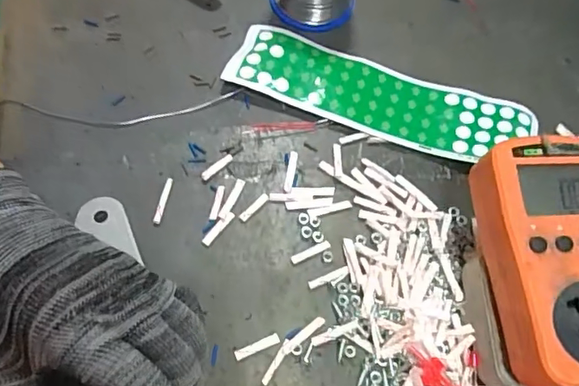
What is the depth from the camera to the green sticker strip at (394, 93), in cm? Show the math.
Edge pixels: (243, 39), (536, 133)
Physical span parallel to the image plane ≈ 21.9 cm
Span in pixels = √((536 - 243)² + (133 - 39)²) = 308 px
Focal length ≈ 510 px
Depth = focal length × physical span / span in pixels = 510 × 21.9 / 308 = 36.3 cm
